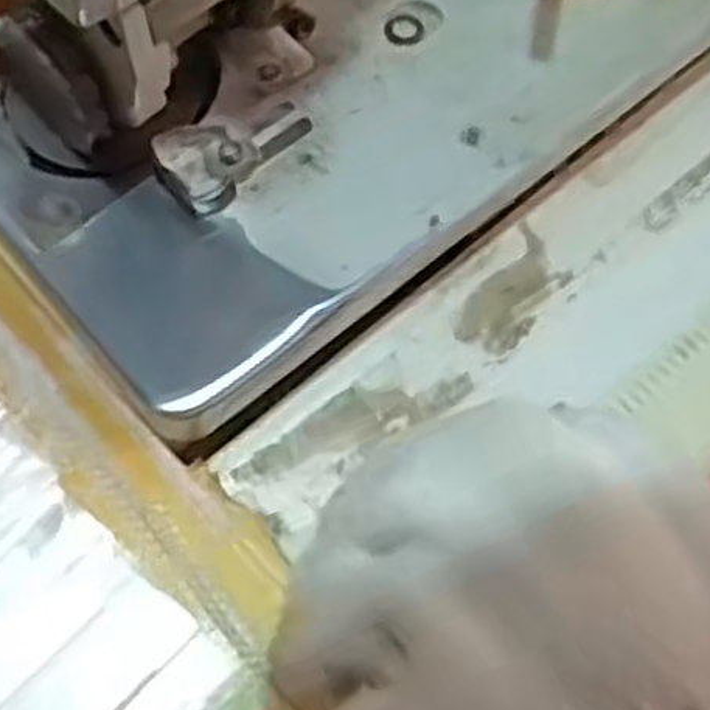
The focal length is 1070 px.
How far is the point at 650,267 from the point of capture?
40.2 centimetres

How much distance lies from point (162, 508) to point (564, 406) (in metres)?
0.14

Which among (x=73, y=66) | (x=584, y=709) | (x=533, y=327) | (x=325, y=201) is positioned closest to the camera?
(x=584, y=709)

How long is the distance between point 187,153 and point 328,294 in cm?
6.9

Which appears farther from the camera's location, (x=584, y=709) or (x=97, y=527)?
(x=97, y=527)

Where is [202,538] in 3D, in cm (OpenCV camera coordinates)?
(-4.6, 5.6, 32.4)

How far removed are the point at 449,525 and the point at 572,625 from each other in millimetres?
25

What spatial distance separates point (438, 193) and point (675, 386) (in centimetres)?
10.7

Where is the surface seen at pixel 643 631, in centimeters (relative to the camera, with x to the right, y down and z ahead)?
(4.1, 3.9, 15.6)

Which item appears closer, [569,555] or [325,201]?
[569,555]

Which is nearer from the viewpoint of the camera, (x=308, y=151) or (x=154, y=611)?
(x=154, y=611)

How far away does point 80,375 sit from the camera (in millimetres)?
340

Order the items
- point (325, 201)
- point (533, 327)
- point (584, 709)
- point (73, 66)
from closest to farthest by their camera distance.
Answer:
1. point (584, 709)
2. point (73, 66)
3. point (325, 201)
4. point (533, 327)

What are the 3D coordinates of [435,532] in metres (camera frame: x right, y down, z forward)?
(0.013, 0.028, 0.171)

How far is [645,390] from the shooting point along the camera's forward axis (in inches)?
14.91

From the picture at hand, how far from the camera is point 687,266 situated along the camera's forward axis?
1.327ft

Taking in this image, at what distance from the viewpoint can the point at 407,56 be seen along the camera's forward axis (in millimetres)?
378

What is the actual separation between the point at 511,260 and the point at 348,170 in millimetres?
80

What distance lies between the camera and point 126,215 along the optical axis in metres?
0.35

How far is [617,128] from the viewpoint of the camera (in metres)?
0.42

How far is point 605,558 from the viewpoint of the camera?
16.3cm

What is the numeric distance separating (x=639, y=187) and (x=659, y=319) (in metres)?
0.06

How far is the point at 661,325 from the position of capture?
39.1 cm
